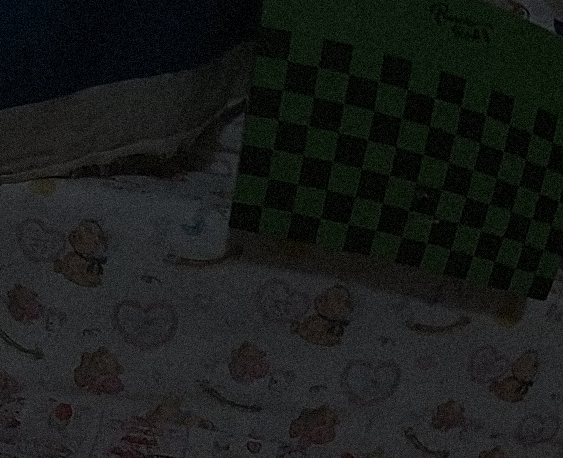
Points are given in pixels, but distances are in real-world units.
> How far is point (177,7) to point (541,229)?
215 millimetres
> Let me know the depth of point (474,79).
220 millimetres
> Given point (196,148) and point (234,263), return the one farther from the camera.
point (196,148)
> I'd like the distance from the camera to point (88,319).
267 millimetres
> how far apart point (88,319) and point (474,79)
236 millimetres
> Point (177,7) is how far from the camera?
251 millimetres
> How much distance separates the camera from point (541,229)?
242 millimetres
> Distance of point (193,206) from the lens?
260 millimetres
